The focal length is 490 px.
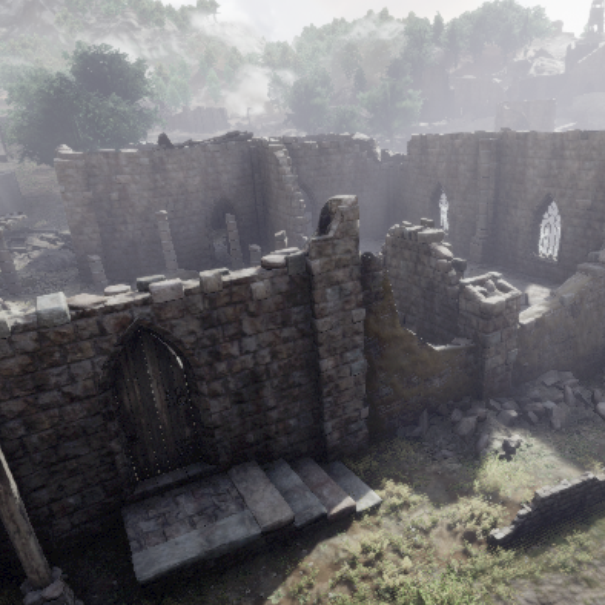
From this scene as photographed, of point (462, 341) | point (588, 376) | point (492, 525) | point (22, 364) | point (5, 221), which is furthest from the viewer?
point (5, 221)

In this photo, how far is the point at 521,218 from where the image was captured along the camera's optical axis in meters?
24.4

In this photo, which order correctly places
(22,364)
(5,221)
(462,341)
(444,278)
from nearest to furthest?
(22,364)
(462,341)
(444,278)
(5,221)

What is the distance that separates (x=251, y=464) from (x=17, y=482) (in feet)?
15.5

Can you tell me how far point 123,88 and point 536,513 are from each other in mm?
51706

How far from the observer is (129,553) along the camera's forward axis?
1077 cm

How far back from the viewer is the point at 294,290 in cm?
1172

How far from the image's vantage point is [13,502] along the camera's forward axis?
8.28m

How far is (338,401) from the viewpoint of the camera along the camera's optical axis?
12.7 metres

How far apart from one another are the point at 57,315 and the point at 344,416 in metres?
6.99

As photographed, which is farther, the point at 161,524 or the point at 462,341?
the point at 462,341

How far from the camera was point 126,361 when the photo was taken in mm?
10908

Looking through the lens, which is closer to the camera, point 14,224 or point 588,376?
point 588,376

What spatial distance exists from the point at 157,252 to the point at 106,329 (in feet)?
66.6

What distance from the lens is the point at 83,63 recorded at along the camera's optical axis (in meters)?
48.7

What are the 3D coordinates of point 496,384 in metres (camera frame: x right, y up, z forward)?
(6.35, -2.68, 15.12)

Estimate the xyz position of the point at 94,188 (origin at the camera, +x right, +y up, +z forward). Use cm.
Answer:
(-1047, 578, 2769)

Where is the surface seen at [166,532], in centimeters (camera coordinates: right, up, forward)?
(-280, -487, 1057)

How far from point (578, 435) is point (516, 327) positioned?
3769 millimetres

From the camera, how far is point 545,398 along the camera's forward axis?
15220 millimetres

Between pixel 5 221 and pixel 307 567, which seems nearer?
pixel 307 567

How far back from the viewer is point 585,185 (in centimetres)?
2069

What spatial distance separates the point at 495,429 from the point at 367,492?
468 centimetres
